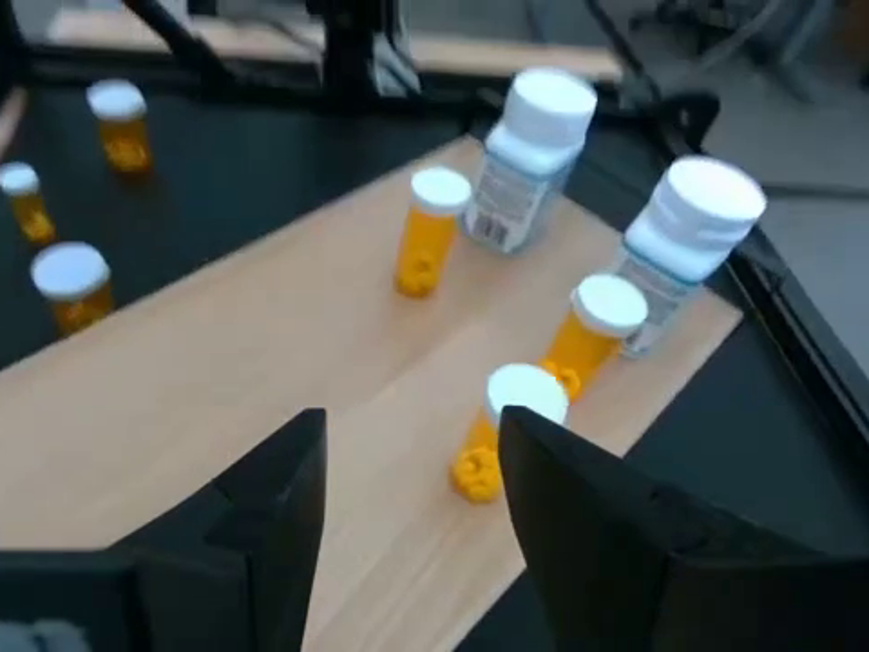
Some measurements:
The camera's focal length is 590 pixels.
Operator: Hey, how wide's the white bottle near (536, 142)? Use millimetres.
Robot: The white bottle near (536, 142) has a width of 44 millimetres.
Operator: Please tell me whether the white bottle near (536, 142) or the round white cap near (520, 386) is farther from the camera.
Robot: Checking the white bottle near (536, 142) against the round white cap near (520, 386), the farther from the camera turns out to be the white bottle.
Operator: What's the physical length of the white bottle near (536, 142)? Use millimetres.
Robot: The maximum extent of the white bottle near (536, 142) is roughly 90 millimetres.
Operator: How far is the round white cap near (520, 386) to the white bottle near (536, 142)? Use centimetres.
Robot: Between the round white cap near (520, 386) and the white bottle near (536, 142), the distance is 14 centimetres.
